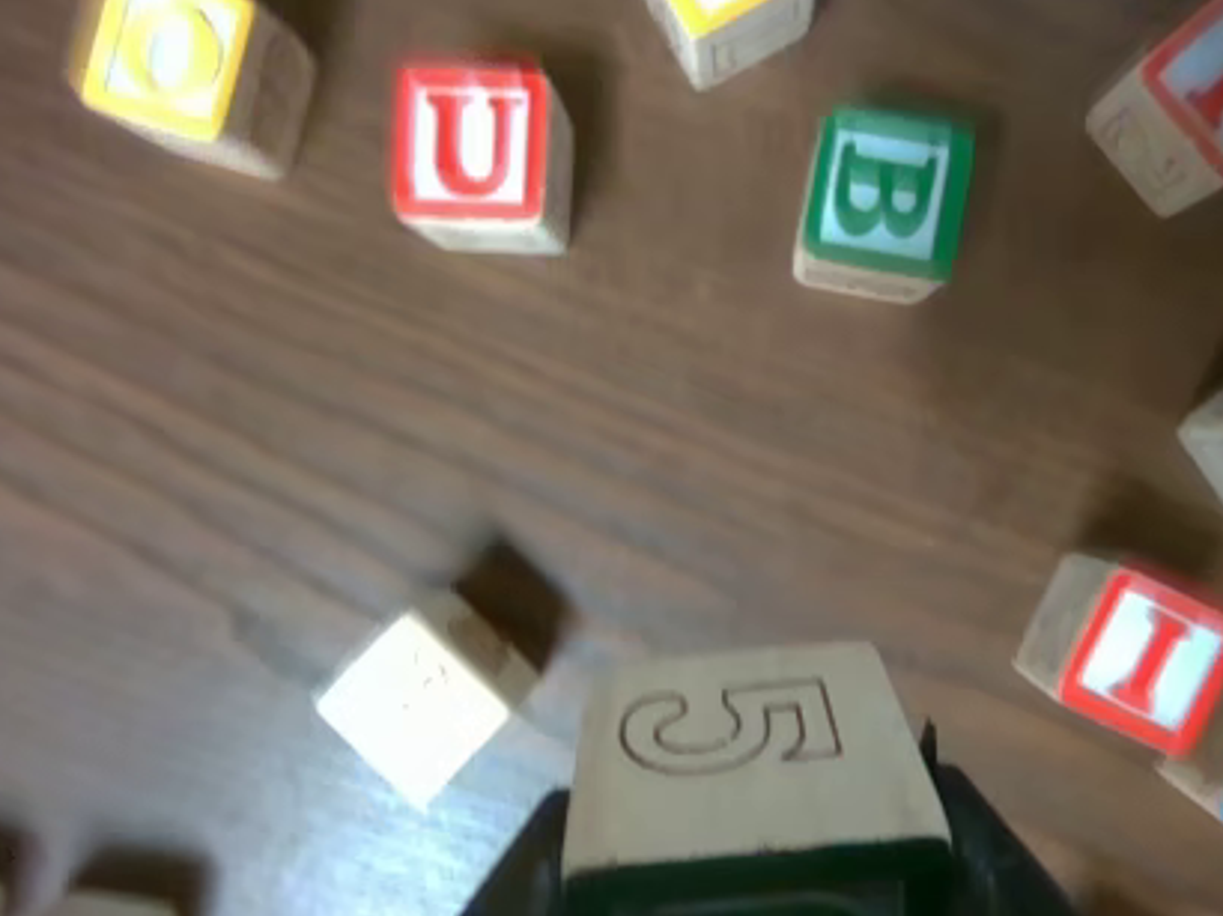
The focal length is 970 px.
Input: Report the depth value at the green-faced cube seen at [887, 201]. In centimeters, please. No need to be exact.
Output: 19
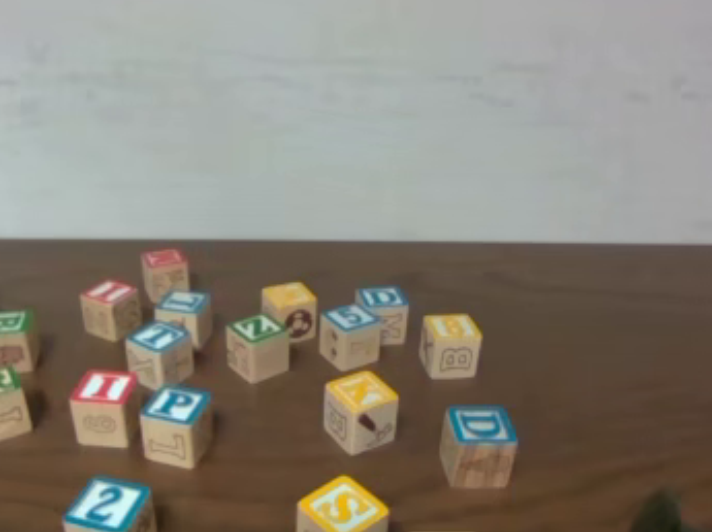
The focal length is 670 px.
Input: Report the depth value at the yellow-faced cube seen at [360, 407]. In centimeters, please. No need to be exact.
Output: 35
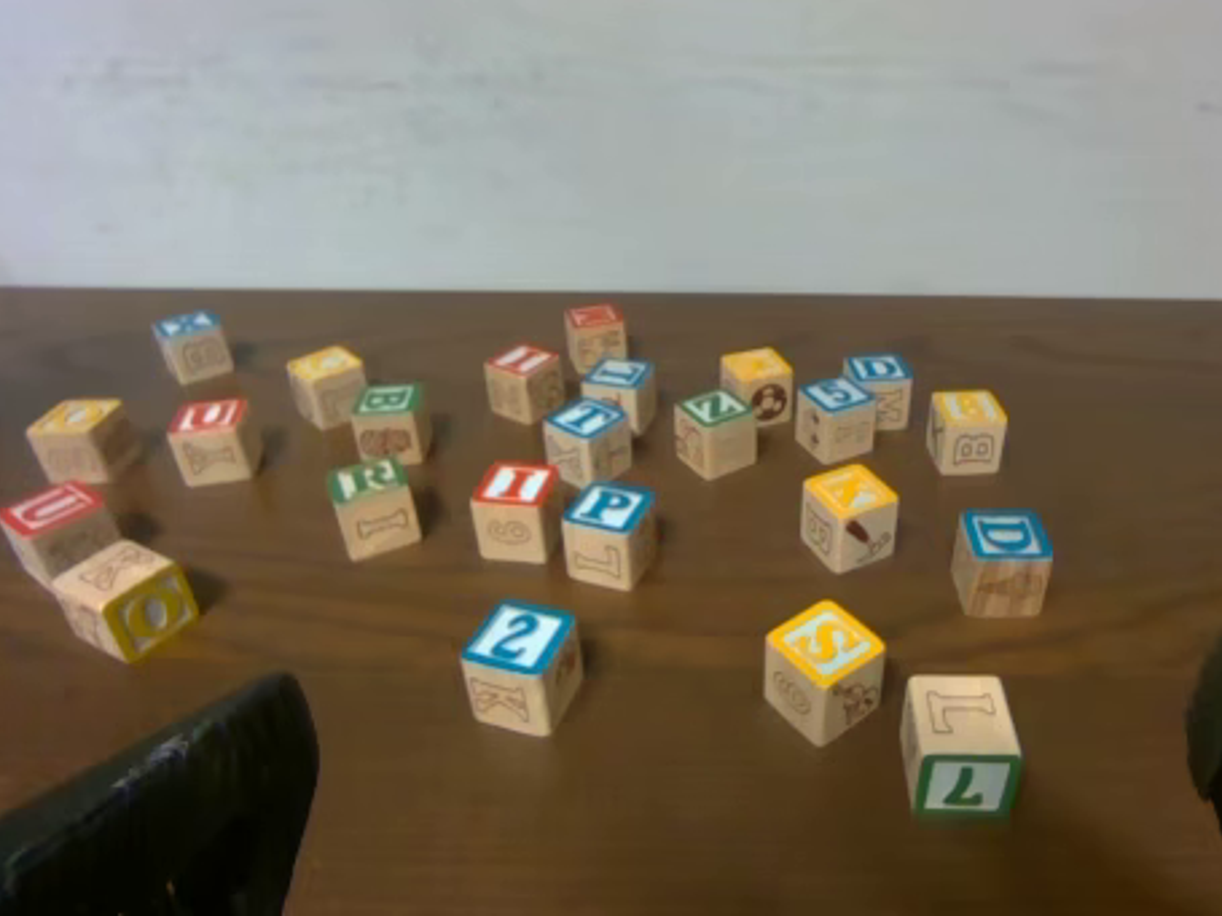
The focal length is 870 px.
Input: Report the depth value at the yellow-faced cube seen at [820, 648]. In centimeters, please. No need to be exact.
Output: 28
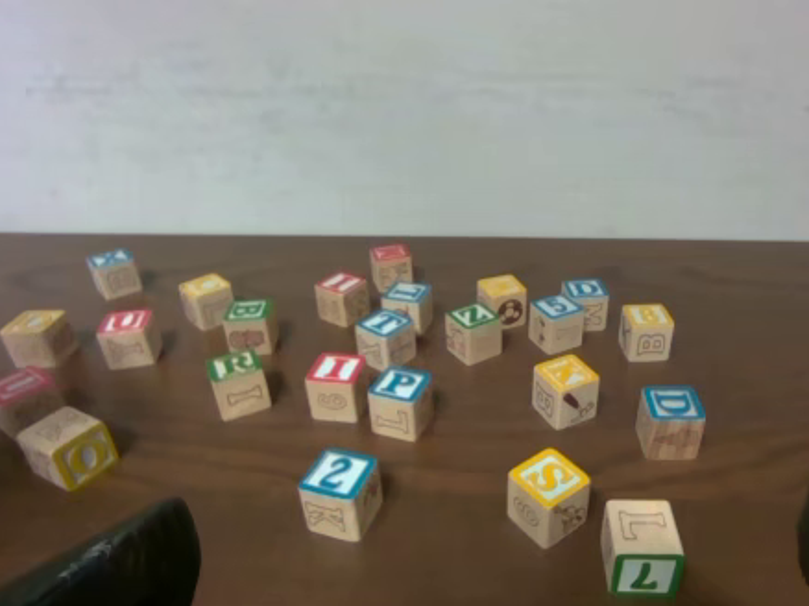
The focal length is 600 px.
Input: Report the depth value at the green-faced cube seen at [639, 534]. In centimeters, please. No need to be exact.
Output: 26
